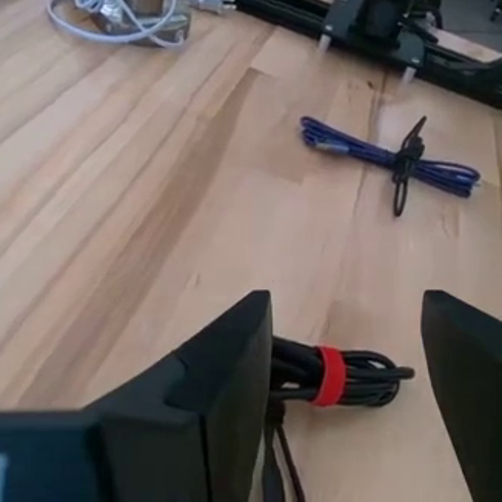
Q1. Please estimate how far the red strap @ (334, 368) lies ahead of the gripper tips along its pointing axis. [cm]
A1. 12.3 centimeters

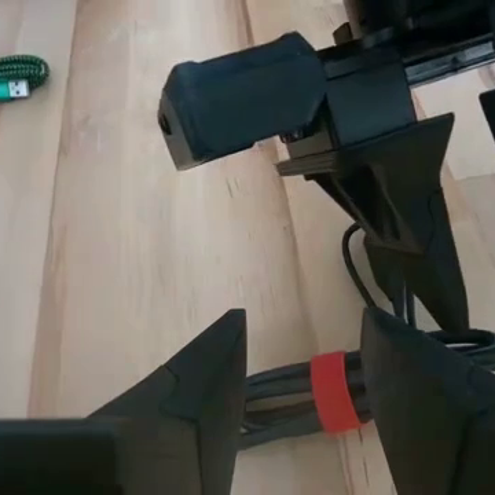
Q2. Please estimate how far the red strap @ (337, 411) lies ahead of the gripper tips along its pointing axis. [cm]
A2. 3.6 centimeters

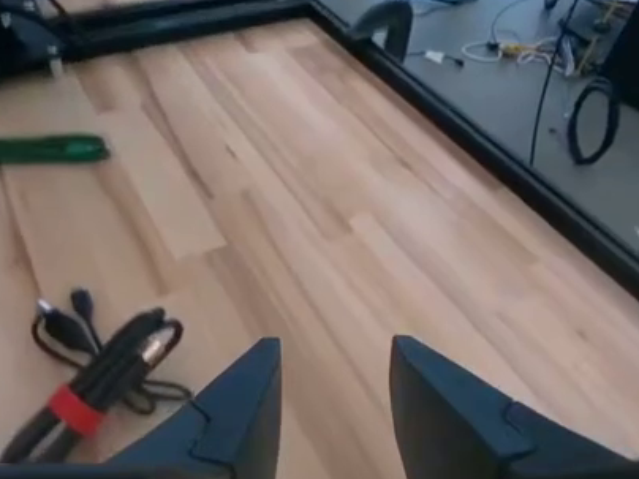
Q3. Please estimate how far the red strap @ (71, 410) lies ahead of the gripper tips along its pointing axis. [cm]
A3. 12.5 centimeters

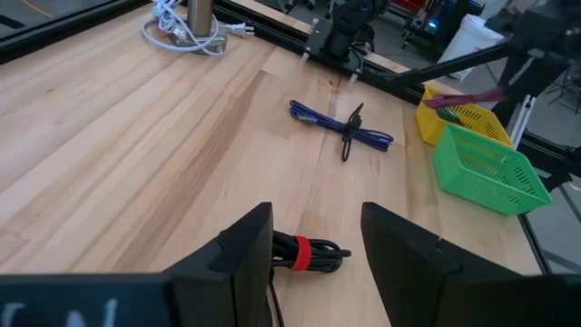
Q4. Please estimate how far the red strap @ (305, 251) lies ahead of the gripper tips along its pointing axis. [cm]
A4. 12.1 centimeters

